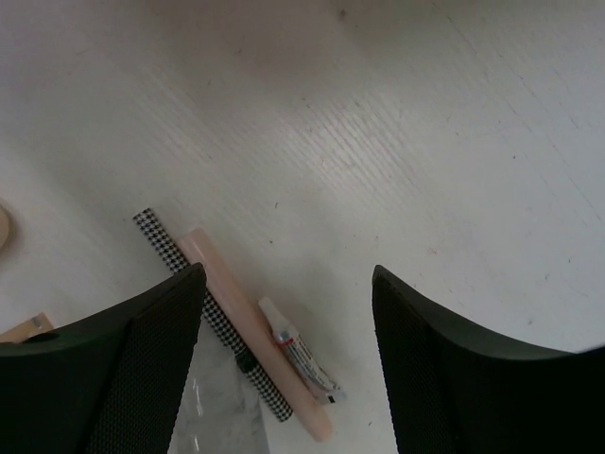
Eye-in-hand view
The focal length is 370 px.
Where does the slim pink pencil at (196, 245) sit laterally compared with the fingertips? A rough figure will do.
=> Left by 0.05 m.
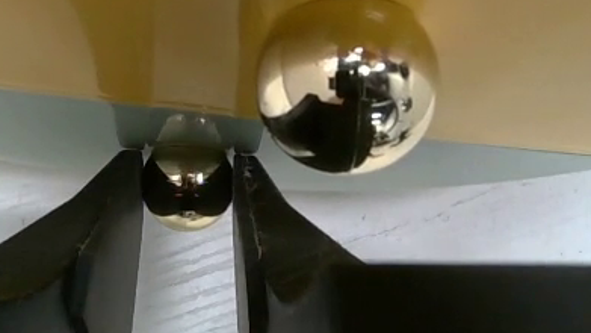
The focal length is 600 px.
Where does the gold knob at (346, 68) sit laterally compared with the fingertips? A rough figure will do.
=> Right by 0.02 m.
